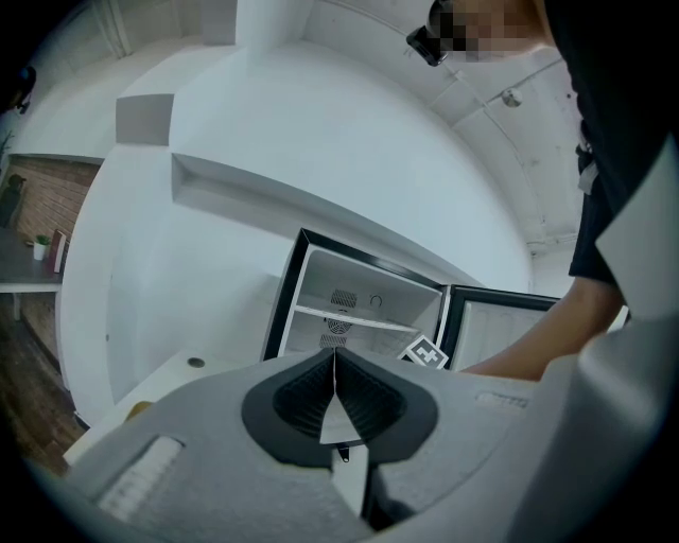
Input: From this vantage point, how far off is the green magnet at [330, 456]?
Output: I can't find the green magnet in this picture.
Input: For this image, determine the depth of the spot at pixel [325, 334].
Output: 19.3in
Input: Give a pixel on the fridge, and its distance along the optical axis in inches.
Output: [361, 303], 21.3in
